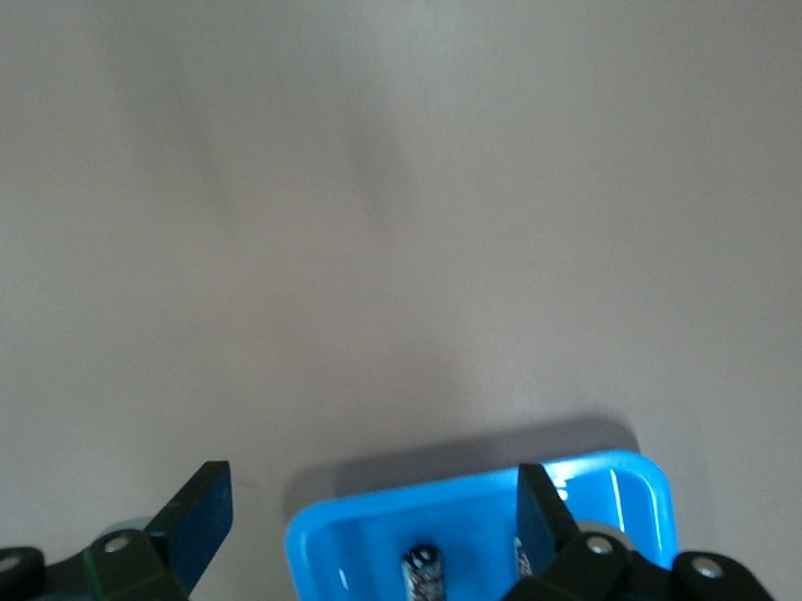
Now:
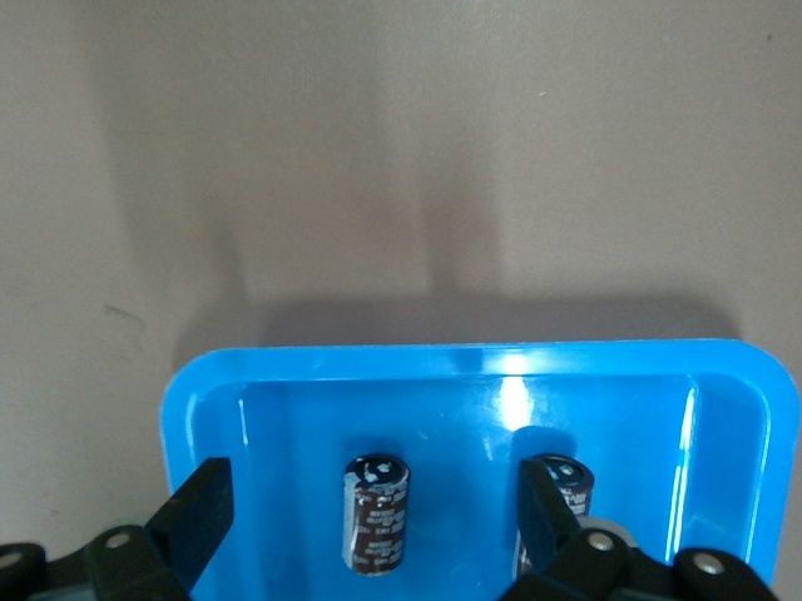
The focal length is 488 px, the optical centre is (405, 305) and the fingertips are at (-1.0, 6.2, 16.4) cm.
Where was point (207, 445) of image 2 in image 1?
[316, 563]
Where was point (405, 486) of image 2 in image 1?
[439, 566]
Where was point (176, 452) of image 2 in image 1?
[298, 572]
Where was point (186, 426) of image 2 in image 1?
[302, 553]
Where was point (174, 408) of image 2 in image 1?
[293, 543]
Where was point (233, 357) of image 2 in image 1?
[325, 509]
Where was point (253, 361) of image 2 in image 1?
[337, 510]
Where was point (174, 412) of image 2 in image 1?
[293, 545]
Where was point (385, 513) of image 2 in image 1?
[429, 583]
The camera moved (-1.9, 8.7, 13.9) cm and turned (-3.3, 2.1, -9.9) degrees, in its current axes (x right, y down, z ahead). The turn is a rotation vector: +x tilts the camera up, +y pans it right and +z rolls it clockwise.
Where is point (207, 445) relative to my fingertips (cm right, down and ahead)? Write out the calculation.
Same point in image 1: (316, 563)
Lens distortion: small
Without the rotation = (316, 563) rotated by (3.3, -2.1, 9.9) degrees = (260, 510)
Shift in y = 510 - 445 = 65 px
Pixels from centre = 510 - 305 = 205 px
Depth = (focal length * move down - pixels from centre * move ahead) / shift = (488 * 8.7 - 205 * 13.9) / 65 = (4245.6 - 2849.5) / 65 = 1396.1 / 65 = 21.5 cm
Right of the camera = (x - centre x) * depth / focal length = (207 - 405) * 21.5 / 488 = -8.7 cm
Down from the camera = (y - centre y) * depth / focal length = (445 - 305) * 21.5 / 488 = 6.2 cm
From the fingertips = (right, down, depth) - fingertips = (-8.7, 6.2, 21.5) - (-1.0, 6.2, 16.4) = (-7.7, 0.0, 5.1) cm
If I closed now, would that point be between the fingertips? no
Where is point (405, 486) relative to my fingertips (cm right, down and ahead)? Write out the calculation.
Same point in image 1: (439, 566)
Lens distortion: too large to triangulate
Estimated depth ~ 21.5 cm
Right of the camera = (x - centre x) * depth / focal length = (405 - 405) * 21.5 / 488 = 0.0 cm
Down from the camera = (y - centre y) * depth / focal length = (486 - 305) * 21.5 / 488 = 8.0 cm
From the fingertips = (right, down, depth) - fingertips = (0.0, 8.0, 21.5) - (-1.0, 6.2, 16.4) = (1.0, 1.8, 5.1) cm
If I closed now, would that point be between the fingertips? no
